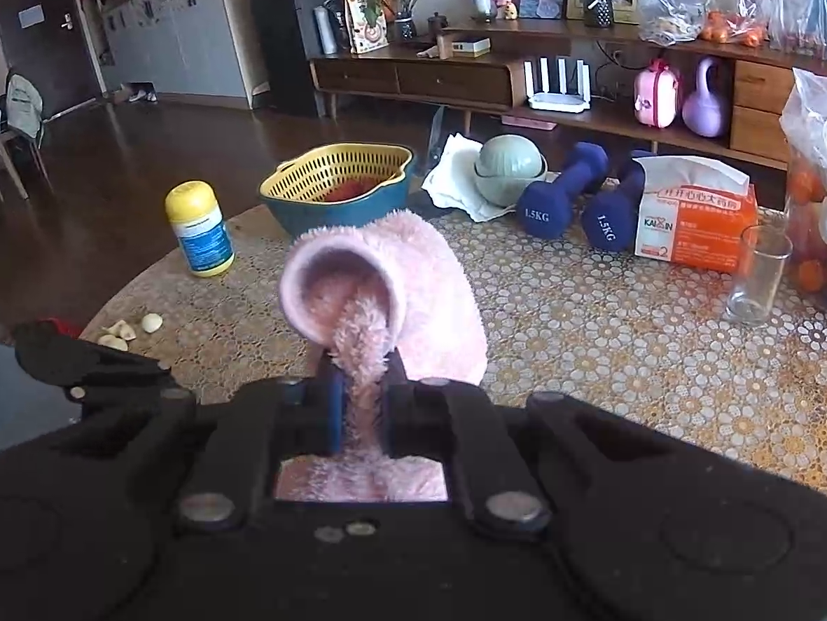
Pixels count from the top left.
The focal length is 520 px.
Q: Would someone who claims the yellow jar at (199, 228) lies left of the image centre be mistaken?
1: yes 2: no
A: 2: no
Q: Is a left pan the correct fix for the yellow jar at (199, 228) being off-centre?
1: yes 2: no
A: 1: yes
